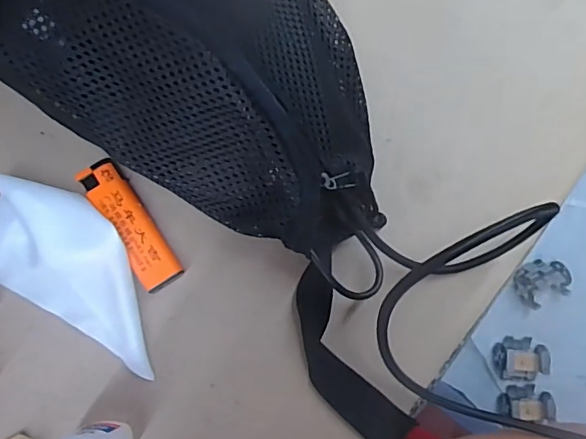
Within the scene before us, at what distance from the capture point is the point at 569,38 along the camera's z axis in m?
0.321

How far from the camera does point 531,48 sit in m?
0.321

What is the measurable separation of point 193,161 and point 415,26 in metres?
0.168

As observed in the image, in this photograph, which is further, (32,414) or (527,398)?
(527,398)

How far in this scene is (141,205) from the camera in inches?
11.82

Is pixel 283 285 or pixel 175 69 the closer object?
pixel 175 69

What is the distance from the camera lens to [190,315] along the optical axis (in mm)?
296

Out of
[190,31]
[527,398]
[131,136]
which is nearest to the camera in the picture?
[190,31]

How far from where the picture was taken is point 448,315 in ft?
0.959

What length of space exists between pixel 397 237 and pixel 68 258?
187 mm

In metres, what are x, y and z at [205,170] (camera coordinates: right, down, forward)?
(-0.043, -0.024, 0.250)

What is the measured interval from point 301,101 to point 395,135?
78mm

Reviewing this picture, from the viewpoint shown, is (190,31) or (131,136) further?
(131,136)

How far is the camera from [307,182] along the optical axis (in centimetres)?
24.3

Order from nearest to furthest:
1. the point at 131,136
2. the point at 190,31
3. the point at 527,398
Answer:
1. the point at 190,31
2. the point at 131,136
3. the point at 527,398

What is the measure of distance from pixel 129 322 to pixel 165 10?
0.167m

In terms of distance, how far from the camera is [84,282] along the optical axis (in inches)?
11.27

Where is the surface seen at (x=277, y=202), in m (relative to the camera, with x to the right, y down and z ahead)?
(-0.008, -0.008, 0.250)

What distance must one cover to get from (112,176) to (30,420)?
0.147 metres

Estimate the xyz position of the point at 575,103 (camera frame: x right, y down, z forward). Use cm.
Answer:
(16.8, -6.9, 31.3)

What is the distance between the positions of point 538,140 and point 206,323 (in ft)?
0.737

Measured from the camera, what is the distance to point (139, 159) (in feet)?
0.818

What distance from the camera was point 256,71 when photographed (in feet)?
0.749
